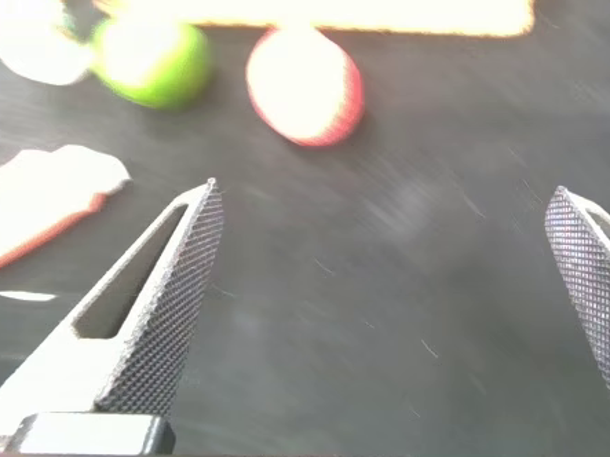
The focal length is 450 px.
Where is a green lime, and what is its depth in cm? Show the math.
Position in the image: (153, 61)
Opposite edges: (145, 105), (156, 20)
Apparent span = √((156 − 145)² + (105 − 20)²) = 86 px
Real span ≈ 6.5 cm
Distance = focal length × real span ÷ apparent span = 450 × 6.5 ÷ 86 = 34.0 cm
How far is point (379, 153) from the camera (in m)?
0.330
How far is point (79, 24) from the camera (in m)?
0.439
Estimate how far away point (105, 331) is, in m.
0.087
